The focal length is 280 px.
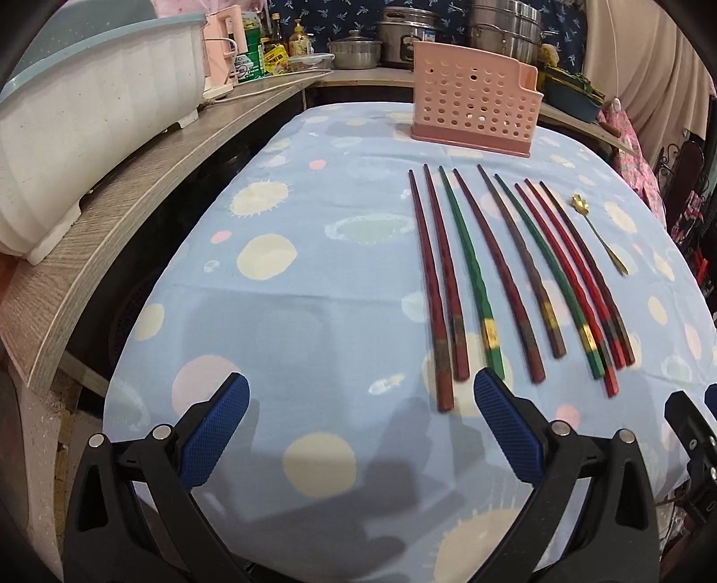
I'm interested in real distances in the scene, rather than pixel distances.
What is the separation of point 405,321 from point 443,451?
0.079m

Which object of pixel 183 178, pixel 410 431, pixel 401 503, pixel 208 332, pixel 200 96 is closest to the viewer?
pixel 401 503

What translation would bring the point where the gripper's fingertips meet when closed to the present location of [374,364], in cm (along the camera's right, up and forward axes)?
(0.8, -0.6, 1.7)

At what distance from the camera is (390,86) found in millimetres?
563

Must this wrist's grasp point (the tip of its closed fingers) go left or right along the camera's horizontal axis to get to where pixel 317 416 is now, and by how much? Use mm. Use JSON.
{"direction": "left", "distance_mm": 21}

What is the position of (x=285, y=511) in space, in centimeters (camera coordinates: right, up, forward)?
(-3.5, -10.5, 9.7)

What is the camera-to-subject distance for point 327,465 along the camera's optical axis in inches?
4.43

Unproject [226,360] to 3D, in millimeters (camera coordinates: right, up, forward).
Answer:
(-81, -42, 149)

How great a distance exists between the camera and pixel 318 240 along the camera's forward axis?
0.210 m

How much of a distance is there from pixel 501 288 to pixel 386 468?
13.7cm

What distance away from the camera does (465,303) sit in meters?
0.169

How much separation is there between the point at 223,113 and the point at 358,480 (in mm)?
452

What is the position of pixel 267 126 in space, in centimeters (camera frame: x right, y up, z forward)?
(-19.5, 34.6, 48.5)

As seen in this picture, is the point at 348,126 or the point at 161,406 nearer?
the point at 161,406

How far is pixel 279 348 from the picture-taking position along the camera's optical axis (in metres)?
0.154

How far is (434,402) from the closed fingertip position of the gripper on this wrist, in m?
0.046

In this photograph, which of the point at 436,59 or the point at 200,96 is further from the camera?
the point at 200,96

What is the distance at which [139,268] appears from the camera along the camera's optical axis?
0.445 meters

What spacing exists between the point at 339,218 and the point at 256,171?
0.152 m

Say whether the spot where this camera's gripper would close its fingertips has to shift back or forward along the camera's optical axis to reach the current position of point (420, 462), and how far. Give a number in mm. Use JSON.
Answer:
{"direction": "back", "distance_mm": 18}

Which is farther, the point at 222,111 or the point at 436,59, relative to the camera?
the point at 222,111

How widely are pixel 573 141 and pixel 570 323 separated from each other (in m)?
0.594

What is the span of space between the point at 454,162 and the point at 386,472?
0.317 m

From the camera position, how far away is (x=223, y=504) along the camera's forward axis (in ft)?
0.312

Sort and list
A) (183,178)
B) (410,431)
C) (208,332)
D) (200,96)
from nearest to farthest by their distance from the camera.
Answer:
(410,431) < (208,332) < (183,178) < (200,96)

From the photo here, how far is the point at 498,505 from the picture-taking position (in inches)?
3.62

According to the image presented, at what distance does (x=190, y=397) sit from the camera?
133 mm
